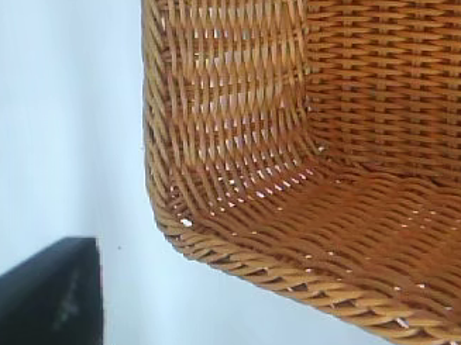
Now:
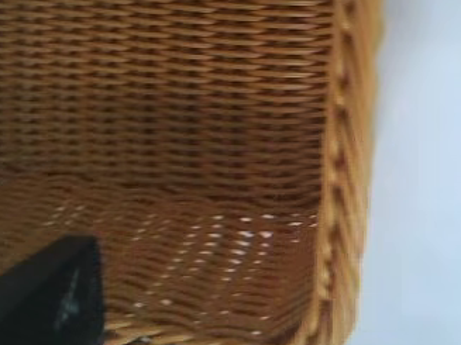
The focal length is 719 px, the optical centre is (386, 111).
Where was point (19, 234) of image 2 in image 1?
[377, 238]
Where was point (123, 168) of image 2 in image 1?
out of view
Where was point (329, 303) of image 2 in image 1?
out of view
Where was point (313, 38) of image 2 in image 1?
out of view
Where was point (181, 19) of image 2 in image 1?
out of view
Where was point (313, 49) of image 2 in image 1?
out of view
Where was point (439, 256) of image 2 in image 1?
out of view
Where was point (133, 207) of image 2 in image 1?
out of view
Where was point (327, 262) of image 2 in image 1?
out of view
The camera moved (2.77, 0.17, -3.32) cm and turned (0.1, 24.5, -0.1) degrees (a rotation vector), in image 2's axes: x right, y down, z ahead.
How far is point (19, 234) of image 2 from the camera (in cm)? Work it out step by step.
In image 1: (377, 238)
Lens distortion: small
Corrected for the turn = (377, 238) rotated by (-0.1, -24.5, 0.1) degrees = (47, 252)
Parallax in x = 47 - 19 = 28 px
Pixels from centre = 47 - 386 = -339 px
Depth = (focal length × move right - pixels from centre × move ahead) / parallax = (719 × 2.77 - (-339) × (-3.32)) / 28 = (1991.63 - 1125.48) / 28 = 866.15 / 28 = 30.9 cm
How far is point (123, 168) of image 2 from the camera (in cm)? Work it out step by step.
In image 1: out of view, so can't triangulate
Estimated depth ≈ 33.9 cm
